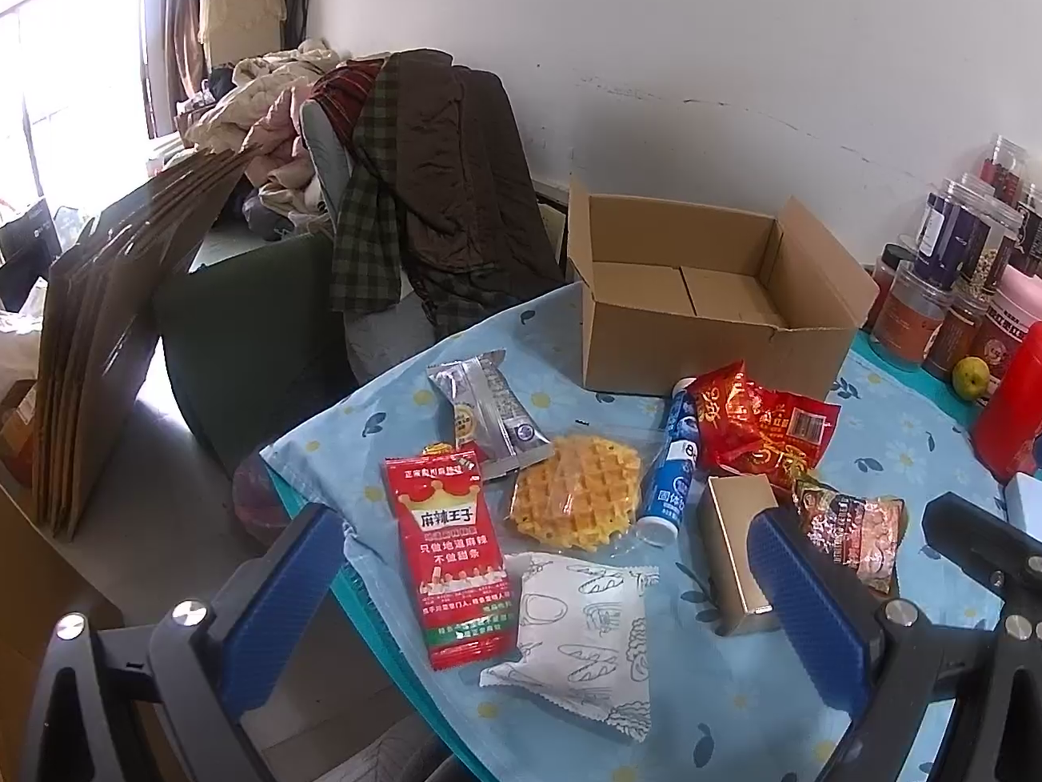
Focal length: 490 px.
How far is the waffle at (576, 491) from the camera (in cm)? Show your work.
Real size ≈ 8.0 cm
Edges: (516, 481), (639, 502)
Size in the image = √((639 - 516)² + (502 - 481)²) = 125 px
Distance = focal length × real size / size in the image = 490 × 8.0 / 125 = 31.4 cm
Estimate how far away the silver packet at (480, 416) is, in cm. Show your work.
Real size ≈ 4.9 cm
Edges: (453, 431), (516, 397)
Size in the image = √((516 - 453)² + (431 - 397)²) = 72 px
Distance = focal length × real size / size in the image = 490 × 4.9 / 72 = 33.3 cm
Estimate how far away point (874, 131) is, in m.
0.547
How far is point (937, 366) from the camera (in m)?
0.467
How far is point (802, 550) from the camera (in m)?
0.087
